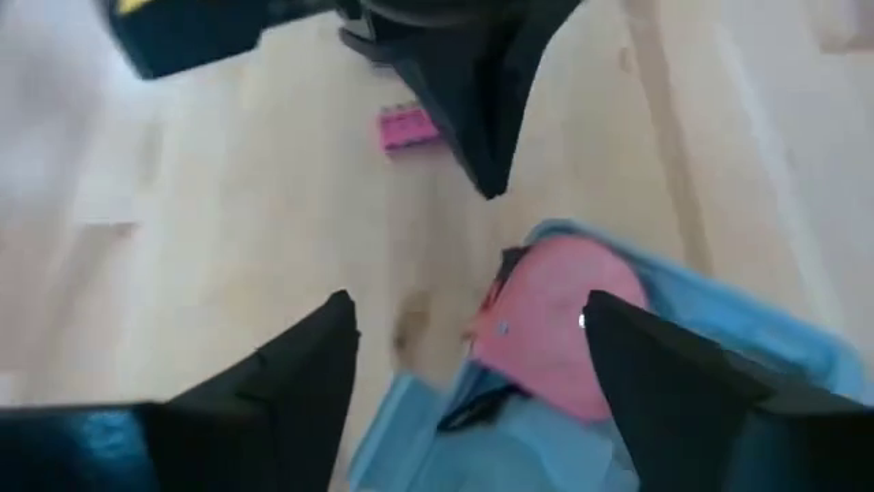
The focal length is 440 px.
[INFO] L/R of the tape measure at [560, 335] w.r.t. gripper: right
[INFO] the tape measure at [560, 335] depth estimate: 149 mm
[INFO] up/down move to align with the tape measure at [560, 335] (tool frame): 25 mm down
